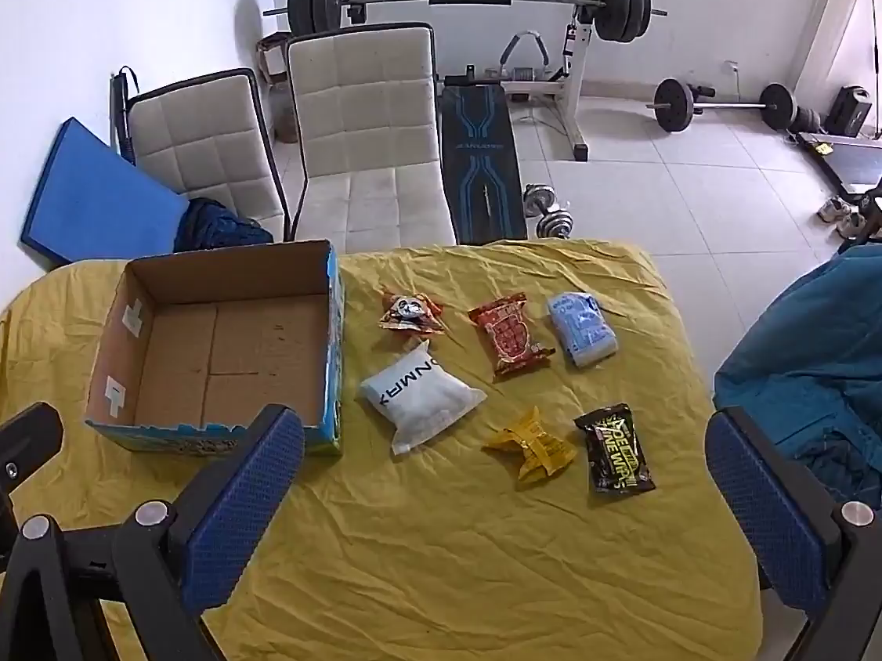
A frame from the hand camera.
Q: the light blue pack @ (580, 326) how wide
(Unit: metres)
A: Roughly 0.067 metres.
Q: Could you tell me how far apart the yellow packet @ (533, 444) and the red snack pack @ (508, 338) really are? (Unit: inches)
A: Roughly 6.2 inches.
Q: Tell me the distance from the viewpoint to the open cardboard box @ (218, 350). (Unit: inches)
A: Roughly 23.1 inches.
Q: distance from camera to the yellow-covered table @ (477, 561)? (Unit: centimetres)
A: Roughly 46.1 centimetres.
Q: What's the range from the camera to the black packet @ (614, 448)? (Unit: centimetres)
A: Roughly 53.2 centimetres.
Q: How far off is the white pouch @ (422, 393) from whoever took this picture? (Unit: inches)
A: Roughly 21.5 inches.
